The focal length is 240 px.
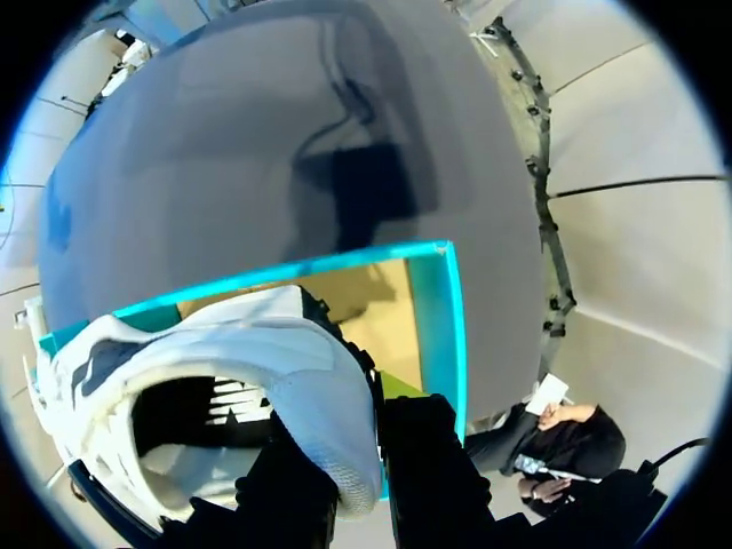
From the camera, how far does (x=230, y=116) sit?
0.880 ft

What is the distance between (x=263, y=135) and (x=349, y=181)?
0.483 feet

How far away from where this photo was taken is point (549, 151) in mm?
1004

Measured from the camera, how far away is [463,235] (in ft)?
1.024

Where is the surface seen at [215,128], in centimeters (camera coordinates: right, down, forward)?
(-23.1, -23.7, 27.0)

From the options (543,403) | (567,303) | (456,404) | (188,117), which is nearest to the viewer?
(456,404)

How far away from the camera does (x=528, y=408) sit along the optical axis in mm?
618

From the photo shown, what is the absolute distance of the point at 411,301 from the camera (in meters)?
0.314

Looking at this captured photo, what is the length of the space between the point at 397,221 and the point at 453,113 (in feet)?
0.662

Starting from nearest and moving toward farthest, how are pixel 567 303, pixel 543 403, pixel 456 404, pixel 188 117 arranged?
pixel 456 404 < pixel 188 117 < pixel 543 403 < pixel 567 303

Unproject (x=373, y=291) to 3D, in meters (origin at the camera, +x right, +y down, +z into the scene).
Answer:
(0.012, 0.014, 0.311)

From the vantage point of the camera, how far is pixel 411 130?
0.948ft

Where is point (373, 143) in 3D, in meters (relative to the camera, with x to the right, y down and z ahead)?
(0.013, -0.185, 0.290)

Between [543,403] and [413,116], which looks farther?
[543,403]

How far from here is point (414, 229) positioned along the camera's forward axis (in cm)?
30.8

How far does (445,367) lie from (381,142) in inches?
11.35

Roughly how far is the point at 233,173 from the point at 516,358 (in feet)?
1.765

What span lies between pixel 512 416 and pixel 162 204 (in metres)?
1.170

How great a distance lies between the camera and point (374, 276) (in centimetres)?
30.8

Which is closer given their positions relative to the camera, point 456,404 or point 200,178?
point 456,404

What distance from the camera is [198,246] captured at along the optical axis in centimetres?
29.4

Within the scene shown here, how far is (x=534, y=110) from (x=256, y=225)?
171.8cm

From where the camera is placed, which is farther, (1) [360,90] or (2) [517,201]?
(2) [517,201]
